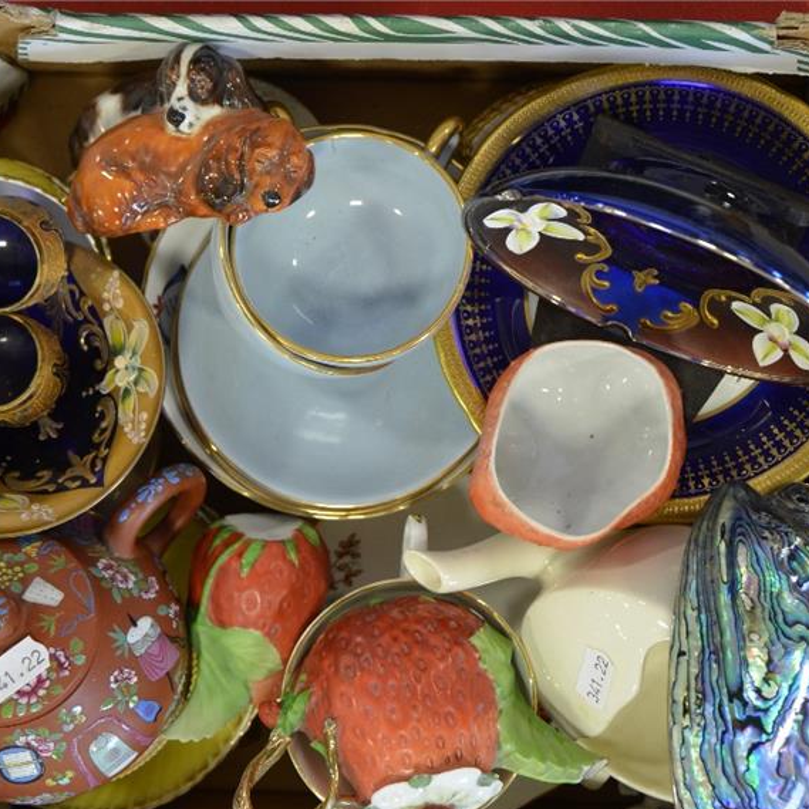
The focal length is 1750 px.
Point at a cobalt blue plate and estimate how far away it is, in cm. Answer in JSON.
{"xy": [745, 144], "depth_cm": 81.8}
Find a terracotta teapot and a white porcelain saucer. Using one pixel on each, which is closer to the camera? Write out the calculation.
Terracotta teapot: pixel (36, 659), depth ≈ 74.5 cm
White porcelain saucer: pixel (313, 418), depth ≈ 84.9 cm
Compare the depths: 74.5 < 84.9
Answer: terracotta teapot
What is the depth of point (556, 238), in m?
0.78
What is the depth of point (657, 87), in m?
0.81
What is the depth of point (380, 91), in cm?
89.9
